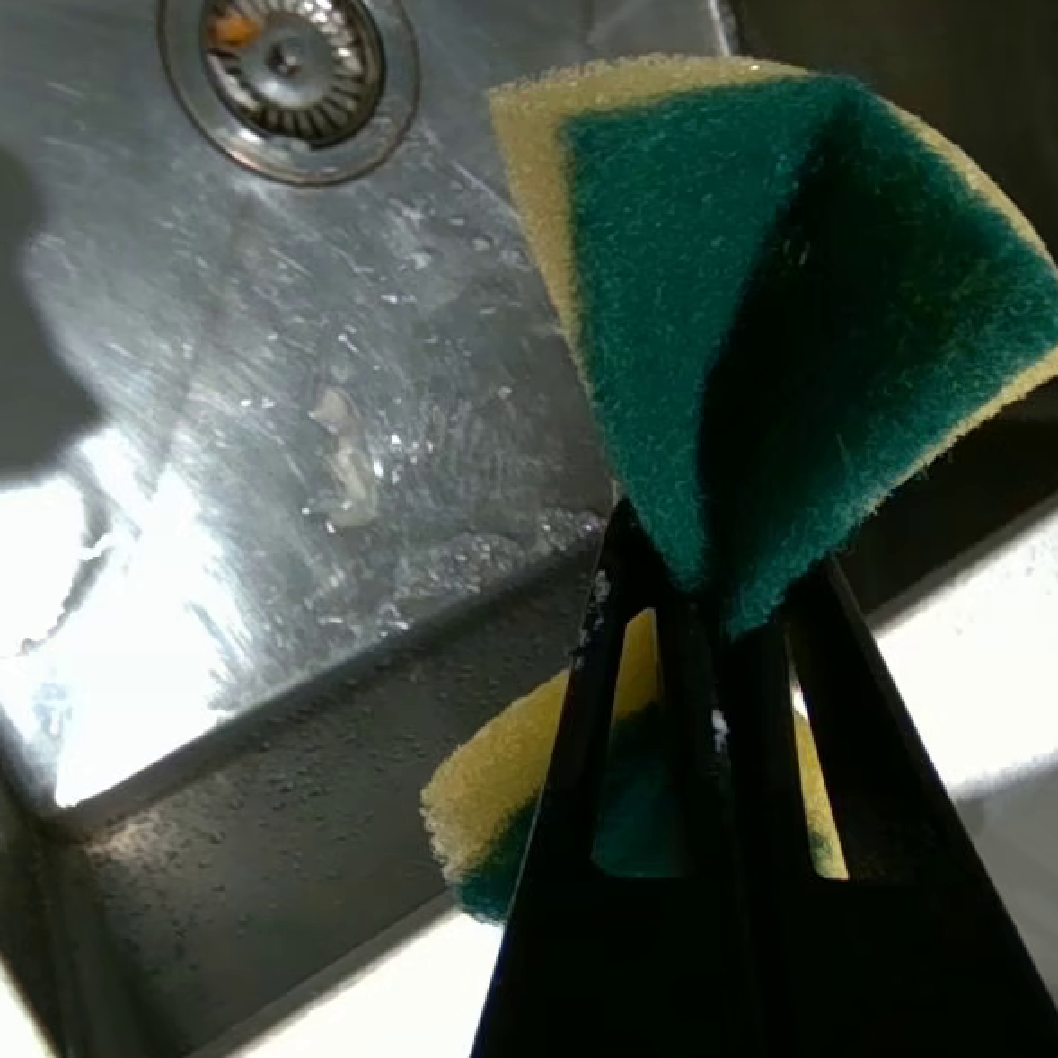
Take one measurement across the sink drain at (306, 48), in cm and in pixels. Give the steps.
True size ≈ 11.3 cm
Edges: (162, 48), (414, 48)
Size in pixels = 414 − 162 = 252 px
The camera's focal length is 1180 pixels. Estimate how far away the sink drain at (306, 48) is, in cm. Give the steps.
Depth = focal length × true size ÷ size in pixels = 1180 × 11.3 ÷ 252 = 52.9 cm
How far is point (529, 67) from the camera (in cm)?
57.9
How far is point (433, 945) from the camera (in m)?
0.325
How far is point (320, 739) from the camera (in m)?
0.494
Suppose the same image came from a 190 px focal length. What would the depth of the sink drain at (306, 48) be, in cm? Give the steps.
Depth = focal length × true size ÷ size in pixels = 190 × 11.3 ÷ 252 = 8.5 cm
